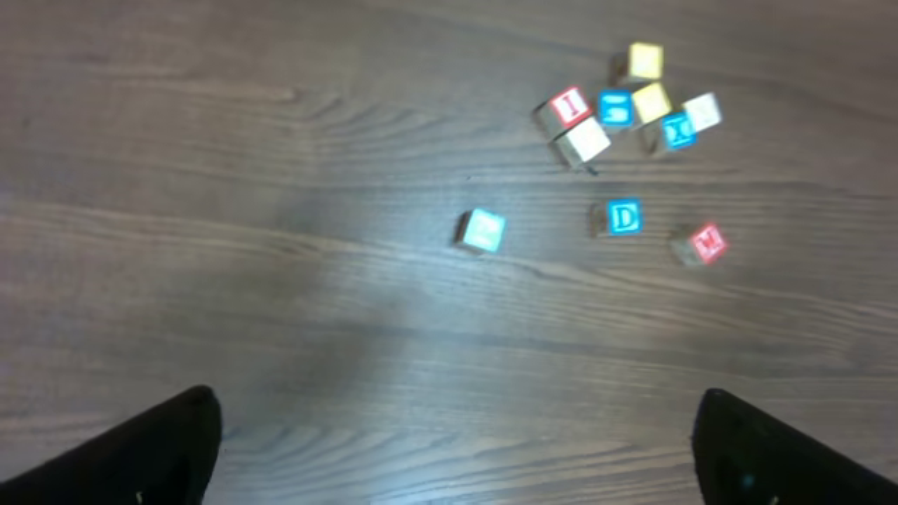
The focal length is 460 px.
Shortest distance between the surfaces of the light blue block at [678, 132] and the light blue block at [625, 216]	6.1cm
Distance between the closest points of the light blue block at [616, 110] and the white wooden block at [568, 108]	0.9cm
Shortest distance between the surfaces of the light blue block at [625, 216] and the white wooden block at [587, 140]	4.0cm
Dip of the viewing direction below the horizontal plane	79°
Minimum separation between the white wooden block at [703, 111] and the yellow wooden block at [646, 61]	3.4cm
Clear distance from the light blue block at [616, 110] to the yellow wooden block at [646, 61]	1.4cm
